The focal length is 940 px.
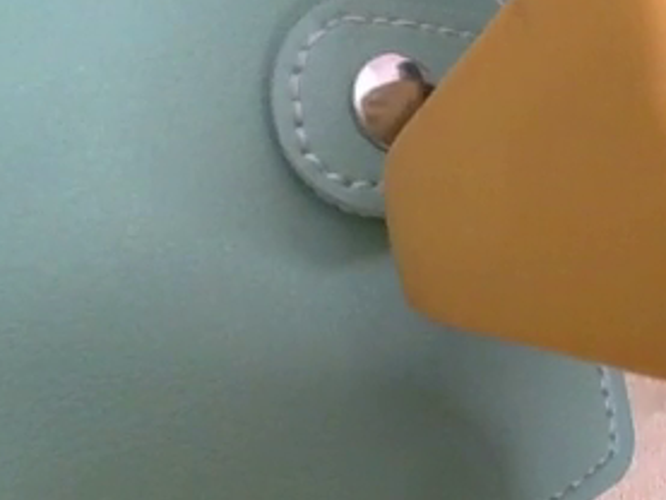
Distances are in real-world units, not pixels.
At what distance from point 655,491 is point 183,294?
0.275ft

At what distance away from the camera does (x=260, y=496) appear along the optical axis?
0.091 meters

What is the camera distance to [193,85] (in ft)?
0.300

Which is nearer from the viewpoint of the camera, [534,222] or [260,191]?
[534,222]

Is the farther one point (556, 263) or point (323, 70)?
point (323, 70)

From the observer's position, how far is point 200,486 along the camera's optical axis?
8.9 cm

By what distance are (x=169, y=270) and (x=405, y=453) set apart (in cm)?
3.0

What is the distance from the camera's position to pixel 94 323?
87mm

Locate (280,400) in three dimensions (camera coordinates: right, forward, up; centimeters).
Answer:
(-0.5, 9.2, -1.4)

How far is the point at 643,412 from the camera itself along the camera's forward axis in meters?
0.137

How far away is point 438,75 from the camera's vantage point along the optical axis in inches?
3.83

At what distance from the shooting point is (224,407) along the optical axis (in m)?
0.090

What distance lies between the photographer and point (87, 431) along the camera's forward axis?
0.283 feet

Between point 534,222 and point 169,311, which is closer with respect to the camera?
point 534,222

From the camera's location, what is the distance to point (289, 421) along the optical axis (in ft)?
0.304

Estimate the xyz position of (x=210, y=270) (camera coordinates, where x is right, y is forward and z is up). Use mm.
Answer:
(-11, 91, -2)

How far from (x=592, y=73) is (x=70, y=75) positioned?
0.050 metres

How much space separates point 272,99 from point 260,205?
0.033ft

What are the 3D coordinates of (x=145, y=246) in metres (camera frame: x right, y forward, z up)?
(-0.017, 0.089, 0.000)
